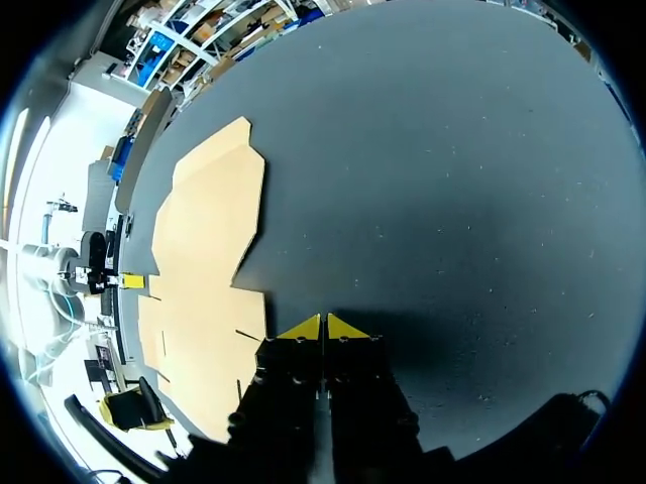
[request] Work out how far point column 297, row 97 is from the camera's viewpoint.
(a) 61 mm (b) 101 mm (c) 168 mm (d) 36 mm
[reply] (c) 168 mm
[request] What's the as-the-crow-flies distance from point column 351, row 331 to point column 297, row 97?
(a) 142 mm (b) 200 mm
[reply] (b) 200 mm
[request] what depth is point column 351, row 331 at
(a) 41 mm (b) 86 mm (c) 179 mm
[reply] (b) 86 mm
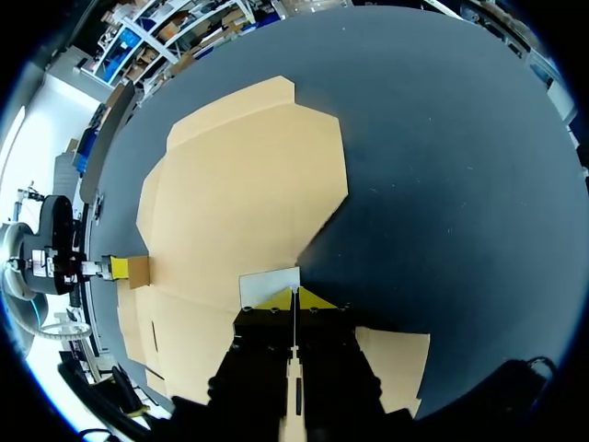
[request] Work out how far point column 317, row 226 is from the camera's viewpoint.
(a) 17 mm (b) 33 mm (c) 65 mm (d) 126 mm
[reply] (d) 126 mm
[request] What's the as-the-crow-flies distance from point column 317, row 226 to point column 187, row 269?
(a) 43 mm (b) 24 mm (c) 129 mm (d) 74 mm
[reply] (c) 129 mm
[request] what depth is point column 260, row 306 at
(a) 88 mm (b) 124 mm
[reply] (a) 88 mm
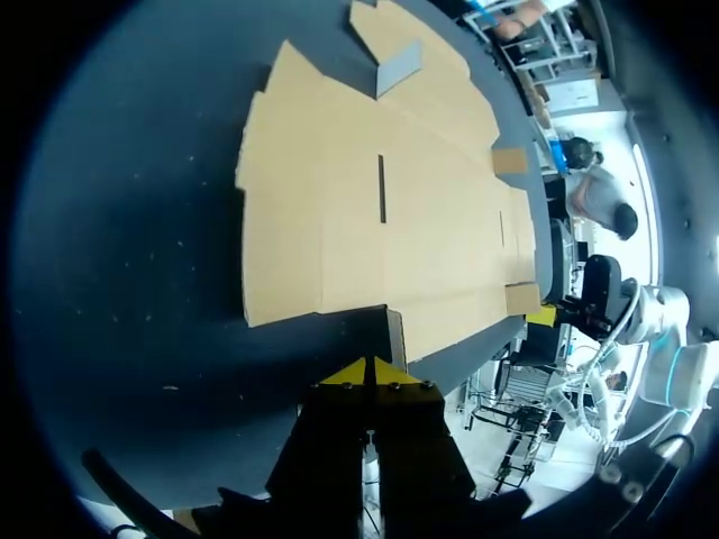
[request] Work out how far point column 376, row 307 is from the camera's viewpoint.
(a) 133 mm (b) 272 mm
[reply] (a) 133 mm
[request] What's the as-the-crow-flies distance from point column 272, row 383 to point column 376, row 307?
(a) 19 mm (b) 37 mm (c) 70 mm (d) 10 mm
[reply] (c) 70 mm
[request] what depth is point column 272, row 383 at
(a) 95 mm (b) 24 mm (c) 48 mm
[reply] (a) 95 mm
